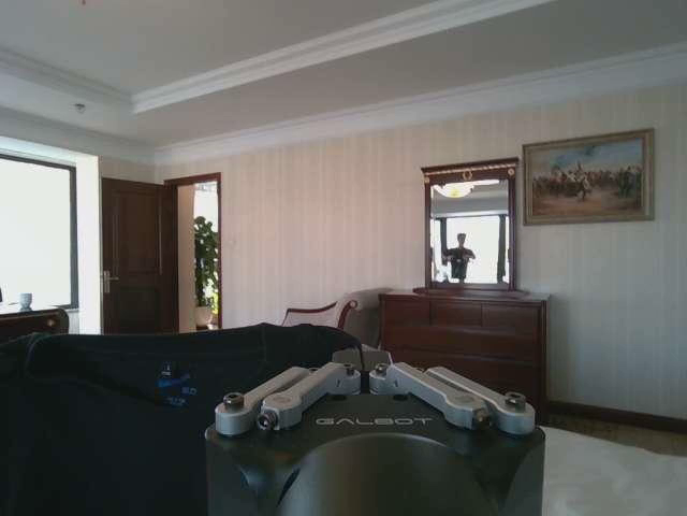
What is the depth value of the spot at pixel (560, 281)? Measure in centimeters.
301.4 centimeters, roughly.

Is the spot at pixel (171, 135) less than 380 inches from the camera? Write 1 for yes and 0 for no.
1

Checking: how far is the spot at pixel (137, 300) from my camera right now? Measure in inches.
I'd say 185.3 inches.

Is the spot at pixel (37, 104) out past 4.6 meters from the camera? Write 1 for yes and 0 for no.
0

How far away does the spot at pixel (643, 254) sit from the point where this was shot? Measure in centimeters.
Maybe 276.7 centimeters.

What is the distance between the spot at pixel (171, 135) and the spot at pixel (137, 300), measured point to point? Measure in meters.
Best guess: 1.857 meters.

